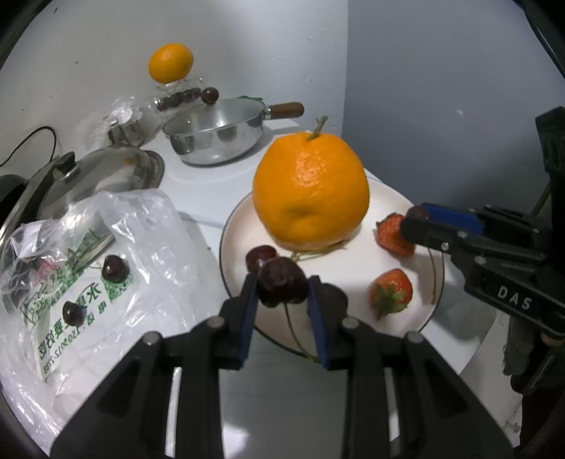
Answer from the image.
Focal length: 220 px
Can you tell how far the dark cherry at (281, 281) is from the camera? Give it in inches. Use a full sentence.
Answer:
The camera is separated from the dark cherry at (281, 281) by 4.3 in.
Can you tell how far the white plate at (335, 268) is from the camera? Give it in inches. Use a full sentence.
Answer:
The z-distance from the camera to the white plate at (335, 268) is 6.9 in.
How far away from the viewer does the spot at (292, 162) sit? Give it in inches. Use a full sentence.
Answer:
The camera depth at the spot at (292, 162) is 5.4 in.
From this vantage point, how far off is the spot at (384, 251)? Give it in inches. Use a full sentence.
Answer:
The spot at (384, 251) sits 7.2 in from the camera.
